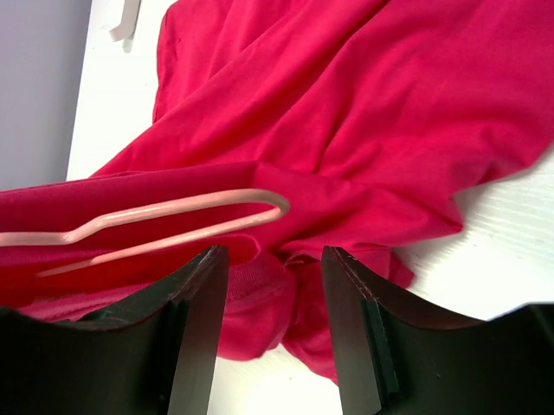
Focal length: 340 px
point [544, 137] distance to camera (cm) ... 15
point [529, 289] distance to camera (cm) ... 16
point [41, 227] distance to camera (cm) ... 16
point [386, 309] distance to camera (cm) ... 8
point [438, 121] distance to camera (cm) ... 18
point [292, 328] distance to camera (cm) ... 21
